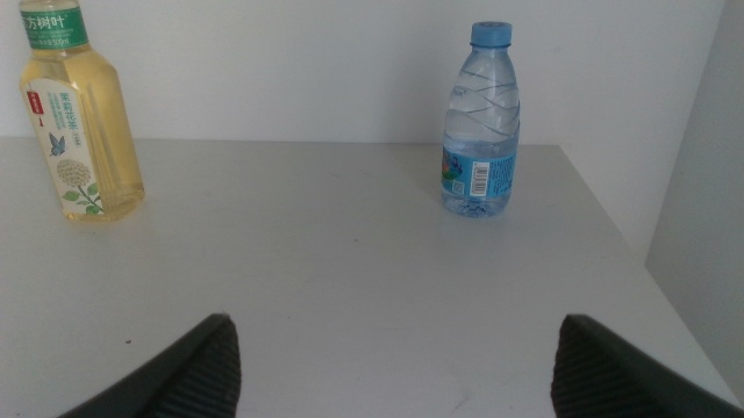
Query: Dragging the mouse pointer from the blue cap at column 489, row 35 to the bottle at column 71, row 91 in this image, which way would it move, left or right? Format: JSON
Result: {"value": "left"}
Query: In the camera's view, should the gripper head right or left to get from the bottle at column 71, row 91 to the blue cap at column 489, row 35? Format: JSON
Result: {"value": "right"}
